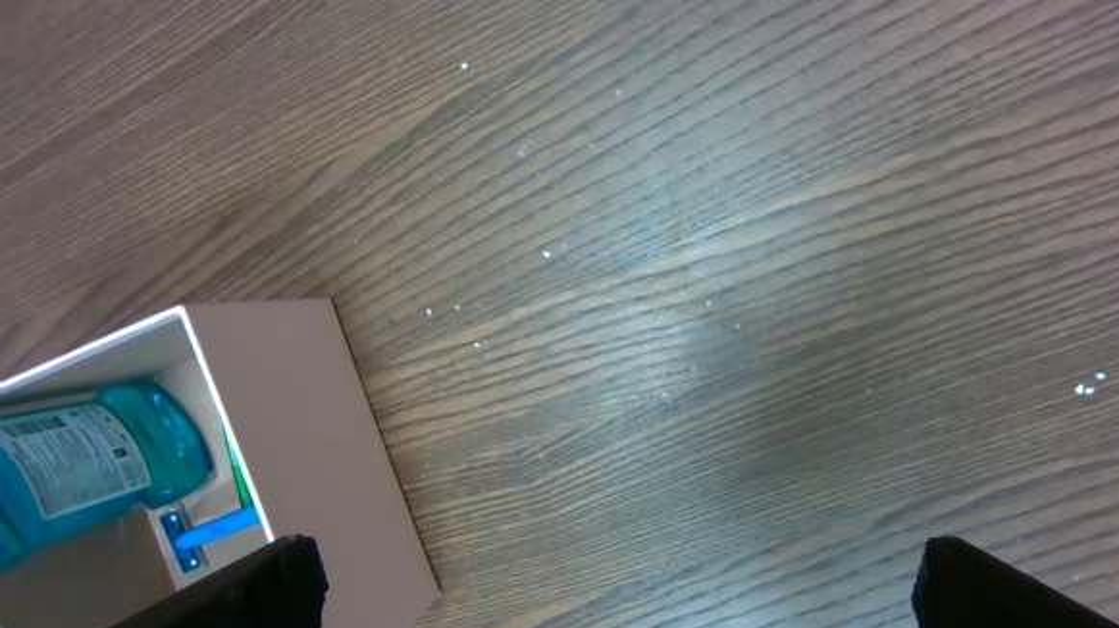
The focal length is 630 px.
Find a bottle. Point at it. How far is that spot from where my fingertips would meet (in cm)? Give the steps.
Where the fingertips would meet: at (609, 573), depth: about 9.5 cm
Bottle: at (104, 453), depth: about 33.5 cm
Forward = object depth - fingertip depth = 33.5 - 9.5 = 24.0 cm
Right of the fingertips: about -27.4 cm
Down from the fingertips: about 2.4 cm
Straight-line distance = sqrt(forward^2 + right^2 + down^2) = sqrt(24.0^2 + (-27.4)^2 + 2.4^2) = 36.5 cm
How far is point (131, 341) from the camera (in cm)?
28.5
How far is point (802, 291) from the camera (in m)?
0.310
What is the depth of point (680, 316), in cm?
32.3
